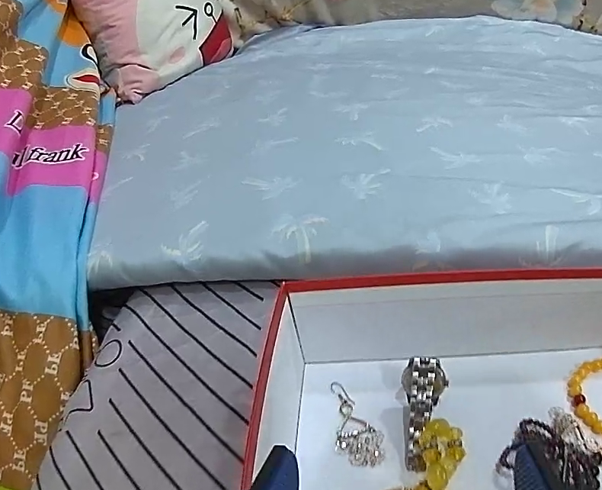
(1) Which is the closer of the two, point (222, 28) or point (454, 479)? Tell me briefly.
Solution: The closer one is point (454, 479).
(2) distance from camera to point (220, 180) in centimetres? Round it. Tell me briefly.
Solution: Depth: 43 cm.
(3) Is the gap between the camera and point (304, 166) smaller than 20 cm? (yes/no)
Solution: no
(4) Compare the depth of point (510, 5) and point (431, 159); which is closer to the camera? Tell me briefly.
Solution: Point (431, 159).
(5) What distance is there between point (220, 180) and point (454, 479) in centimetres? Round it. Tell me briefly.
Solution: Around 33 cm, point to point.
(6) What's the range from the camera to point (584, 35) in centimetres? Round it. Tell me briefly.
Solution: 84 cm, roughly.
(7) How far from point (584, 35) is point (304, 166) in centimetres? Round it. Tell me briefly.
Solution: About 84 cm apart.
